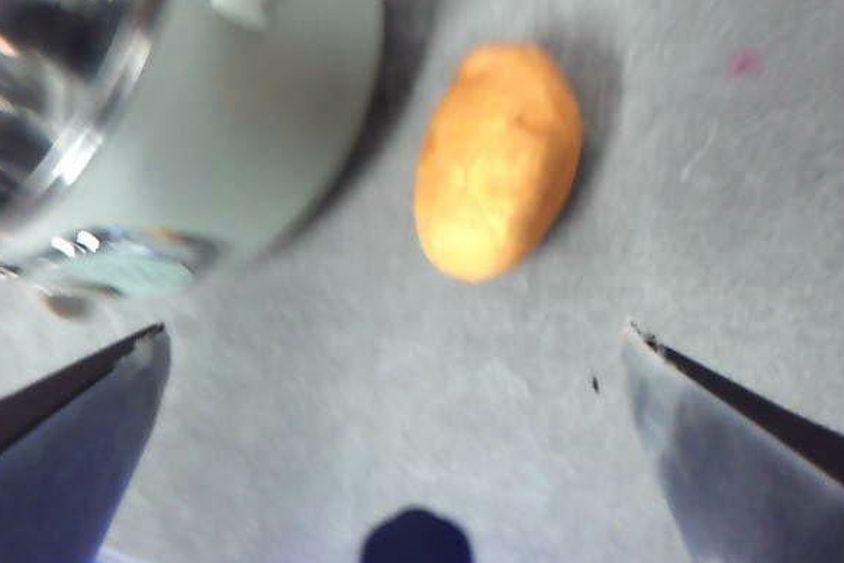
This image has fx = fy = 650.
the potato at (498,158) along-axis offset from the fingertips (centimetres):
11.0
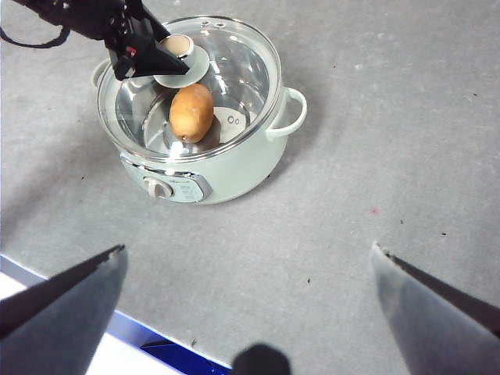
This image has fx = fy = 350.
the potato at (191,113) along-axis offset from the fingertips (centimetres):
35.3
